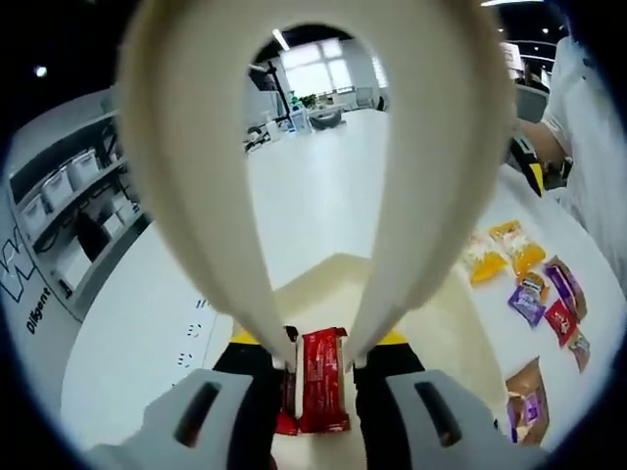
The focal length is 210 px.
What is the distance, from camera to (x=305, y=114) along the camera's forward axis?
3.149ft

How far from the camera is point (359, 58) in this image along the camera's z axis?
3267 mm

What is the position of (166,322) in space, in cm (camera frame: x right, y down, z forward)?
(-21.4, 12.5, 21.3)

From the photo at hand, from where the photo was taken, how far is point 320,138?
778 mm

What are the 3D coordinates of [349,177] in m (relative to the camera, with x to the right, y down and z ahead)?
(0.061, -0.111, 0.396)

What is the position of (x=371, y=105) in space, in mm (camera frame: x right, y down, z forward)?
(1183, -2844, 3829)

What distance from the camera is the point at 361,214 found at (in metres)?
0.29

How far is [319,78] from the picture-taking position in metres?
3.58

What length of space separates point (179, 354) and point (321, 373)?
0.578ft

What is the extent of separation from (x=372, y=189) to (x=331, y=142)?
42.3 cm

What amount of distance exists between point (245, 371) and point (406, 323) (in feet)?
0.43

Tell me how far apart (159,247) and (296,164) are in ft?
1.46

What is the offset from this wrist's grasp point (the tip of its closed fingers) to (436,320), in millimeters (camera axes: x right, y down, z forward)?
(98, 19, 13)

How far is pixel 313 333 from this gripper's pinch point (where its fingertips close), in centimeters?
3.6

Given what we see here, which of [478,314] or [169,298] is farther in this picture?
[169,298]

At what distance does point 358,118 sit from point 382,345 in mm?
1169

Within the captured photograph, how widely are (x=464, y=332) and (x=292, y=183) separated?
16.56 inches

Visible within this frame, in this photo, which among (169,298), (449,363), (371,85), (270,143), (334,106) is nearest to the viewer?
(449,363)

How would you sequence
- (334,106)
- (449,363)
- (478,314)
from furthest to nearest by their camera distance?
(334,106), (478,314), (449,363)

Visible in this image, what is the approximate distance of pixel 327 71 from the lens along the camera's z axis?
3521 millimetres

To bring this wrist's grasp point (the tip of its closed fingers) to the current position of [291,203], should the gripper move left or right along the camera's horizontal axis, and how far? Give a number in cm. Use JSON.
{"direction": "left", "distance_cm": 4.7}

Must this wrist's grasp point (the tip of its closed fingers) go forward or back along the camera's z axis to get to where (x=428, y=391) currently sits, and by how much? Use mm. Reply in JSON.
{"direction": "back", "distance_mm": 80}

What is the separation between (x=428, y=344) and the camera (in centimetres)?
12.5

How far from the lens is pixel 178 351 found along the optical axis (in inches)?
6.82

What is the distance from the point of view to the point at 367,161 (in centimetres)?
44.7

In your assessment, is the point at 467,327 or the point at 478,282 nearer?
the point at 467,327
